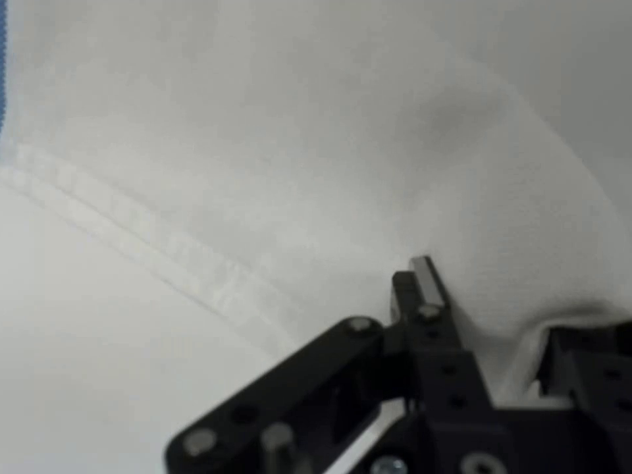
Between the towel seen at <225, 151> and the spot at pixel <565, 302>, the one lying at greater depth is the towel seen at <225, 151>.
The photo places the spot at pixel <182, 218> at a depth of 21.9 cm.
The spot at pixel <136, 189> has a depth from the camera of 22.2 cm.
